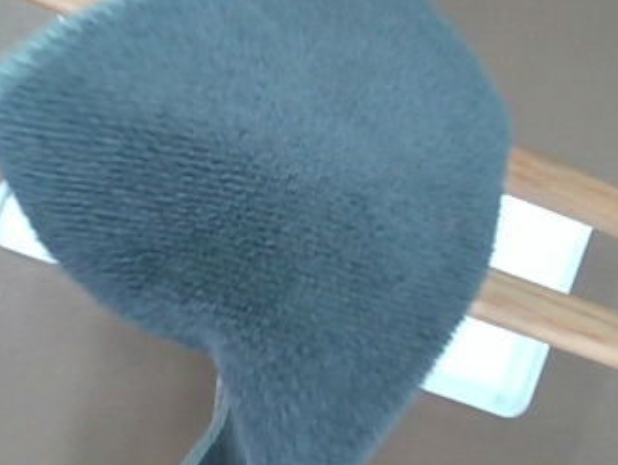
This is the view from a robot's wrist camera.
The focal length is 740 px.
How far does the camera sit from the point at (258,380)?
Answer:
roughly 12.6 centimeters
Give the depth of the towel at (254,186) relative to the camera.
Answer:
roughly 12.5 centimeters
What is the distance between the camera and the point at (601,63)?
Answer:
roughly 35.3 centimeters
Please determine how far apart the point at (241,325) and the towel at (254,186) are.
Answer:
roughly 2.4 centimeters
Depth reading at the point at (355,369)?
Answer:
roughly 12.9 centimeters
